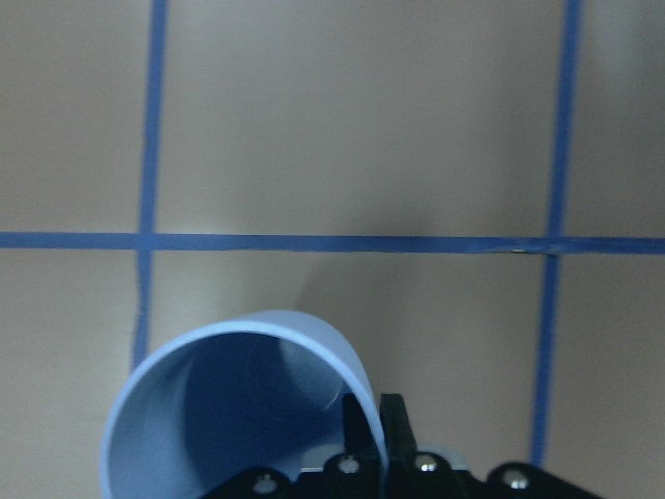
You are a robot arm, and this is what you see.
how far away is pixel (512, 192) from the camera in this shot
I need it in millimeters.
300 mm
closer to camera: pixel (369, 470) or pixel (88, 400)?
Pixel (369, 470)
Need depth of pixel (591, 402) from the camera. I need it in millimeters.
297 mm
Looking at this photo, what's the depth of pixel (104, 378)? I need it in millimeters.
295 mm
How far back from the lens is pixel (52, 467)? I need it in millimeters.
292 mm
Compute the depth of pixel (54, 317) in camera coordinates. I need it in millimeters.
294 mm
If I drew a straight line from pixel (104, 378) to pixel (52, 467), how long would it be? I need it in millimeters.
62 mm
